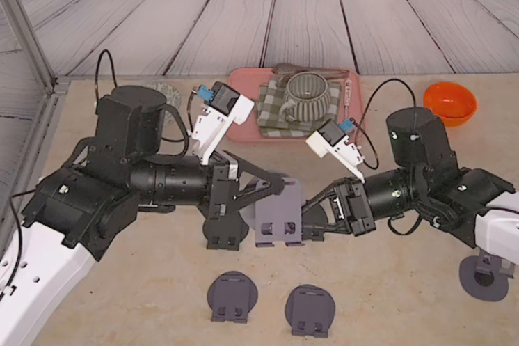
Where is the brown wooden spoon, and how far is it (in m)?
(286, 68), 1.240 m
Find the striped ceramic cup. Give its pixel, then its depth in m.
(308, 102), 1.081 m
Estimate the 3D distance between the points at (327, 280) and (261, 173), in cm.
38.9
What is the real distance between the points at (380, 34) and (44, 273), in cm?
92.4
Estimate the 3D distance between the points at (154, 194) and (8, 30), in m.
0.758
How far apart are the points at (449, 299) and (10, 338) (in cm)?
72.0
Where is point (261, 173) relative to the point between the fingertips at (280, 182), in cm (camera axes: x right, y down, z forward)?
-2.2, -1.4, -1.8
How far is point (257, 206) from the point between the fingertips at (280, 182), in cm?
3.9
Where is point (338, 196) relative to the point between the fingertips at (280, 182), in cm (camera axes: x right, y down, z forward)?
7.4, 2.1, 2.7
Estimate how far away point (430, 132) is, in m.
0.626
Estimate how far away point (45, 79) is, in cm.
124.9
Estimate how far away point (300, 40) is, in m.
1.195
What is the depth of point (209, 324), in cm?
86.2
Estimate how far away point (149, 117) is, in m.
0.524
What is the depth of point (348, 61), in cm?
124.5
